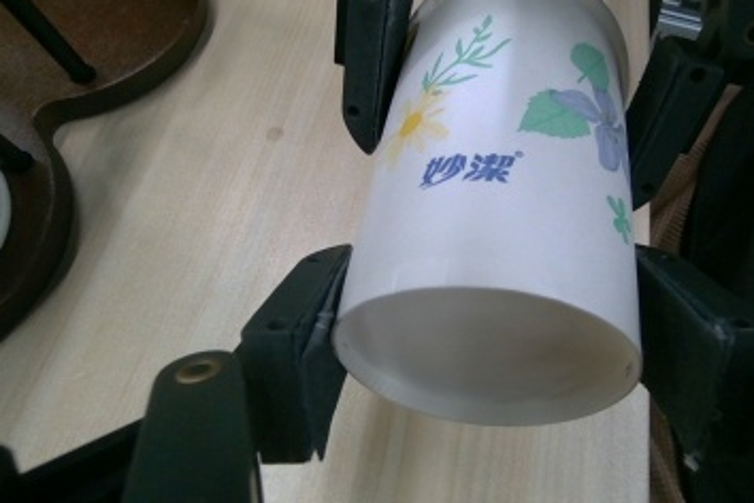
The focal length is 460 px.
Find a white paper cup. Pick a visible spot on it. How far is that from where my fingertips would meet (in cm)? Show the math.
Where the fingertips would meet: pixel (482, 278), depth ≈ 11.4 cm
White paper cup: pixel (484, 333), depth ≈ 6.6 cm
Ahead = object depth - fingertip depth = 6.6 - 11.4 = -4.8 cm
Right of the fingertips ≈ -0.4 cm
Down from the fingertips ≈ 0.5 cm
Straight-line distance = sqrt(ahead^2 + right^2 + down^2) = sqrt((-4.8)^2 + (-0.4)^2 + 0.5^2) = 4.8 cm
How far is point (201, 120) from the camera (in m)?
0.173
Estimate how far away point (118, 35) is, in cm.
16.9
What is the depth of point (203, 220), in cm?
15.9
